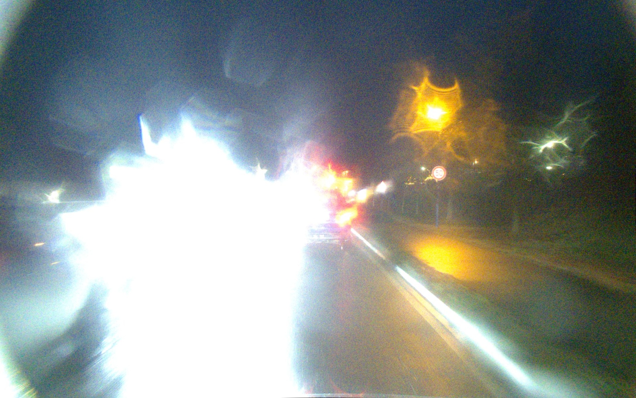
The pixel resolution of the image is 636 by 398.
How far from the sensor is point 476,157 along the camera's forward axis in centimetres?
2298

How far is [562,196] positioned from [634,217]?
38.2ft

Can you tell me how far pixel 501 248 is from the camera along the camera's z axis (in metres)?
14.6

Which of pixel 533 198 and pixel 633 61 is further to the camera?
pixel 533 198

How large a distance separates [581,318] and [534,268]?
4559mm

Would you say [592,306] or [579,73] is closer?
[592,306]

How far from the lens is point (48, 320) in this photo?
4273mm

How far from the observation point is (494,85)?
20.0m

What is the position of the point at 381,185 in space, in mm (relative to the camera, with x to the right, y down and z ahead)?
(6943, -1164, 64152)

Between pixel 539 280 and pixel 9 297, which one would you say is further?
pixel 539 280

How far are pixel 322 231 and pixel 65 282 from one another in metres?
9.45

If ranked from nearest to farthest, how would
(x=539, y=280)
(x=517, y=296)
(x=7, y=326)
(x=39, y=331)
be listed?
(x=7, y=326), (x=39, y=331), (x=517, y=296), (x=539, y=280)

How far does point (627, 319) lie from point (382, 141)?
58085mm

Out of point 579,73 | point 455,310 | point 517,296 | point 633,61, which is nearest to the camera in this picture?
point 455,310

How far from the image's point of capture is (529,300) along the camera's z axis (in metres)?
7.33

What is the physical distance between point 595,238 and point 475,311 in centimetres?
1254

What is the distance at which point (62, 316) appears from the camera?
4.48 metres

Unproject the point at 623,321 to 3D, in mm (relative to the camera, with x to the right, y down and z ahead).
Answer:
(3490, 1391, 6204)

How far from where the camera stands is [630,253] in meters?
14.0

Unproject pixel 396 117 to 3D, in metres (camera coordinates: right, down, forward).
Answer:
(3.25, -3.31, 23.87)

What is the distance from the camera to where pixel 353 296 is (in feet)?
27.8

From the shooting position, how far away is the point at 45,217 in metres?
4.77

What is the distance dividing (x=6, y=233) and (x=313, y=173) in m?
10.4
